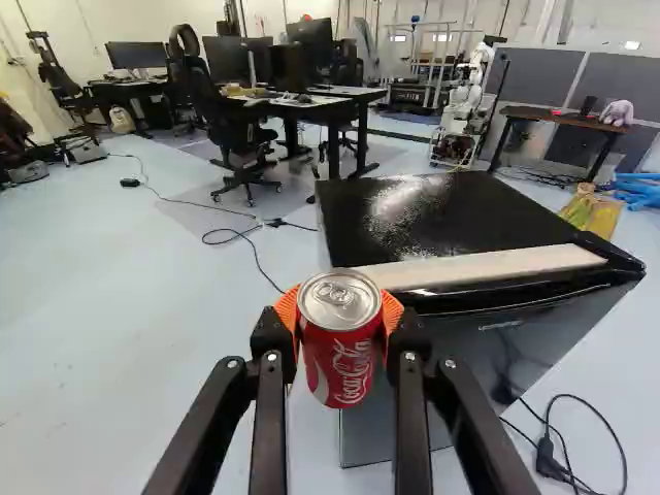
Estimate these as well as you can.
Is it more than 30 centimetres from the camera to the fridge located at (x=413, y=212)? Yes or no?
yes
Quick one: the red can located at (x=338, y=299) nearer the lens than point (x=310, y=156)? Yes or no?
yes
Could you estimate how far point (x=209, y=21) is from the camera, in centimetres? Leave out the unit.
428.2
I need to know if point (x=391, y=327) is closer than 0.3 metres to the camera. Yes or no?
yes
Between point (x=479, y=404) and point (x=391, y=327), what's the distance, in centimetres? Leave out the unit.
5.8
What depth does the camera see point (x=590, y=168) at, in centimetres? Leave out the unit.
259.4
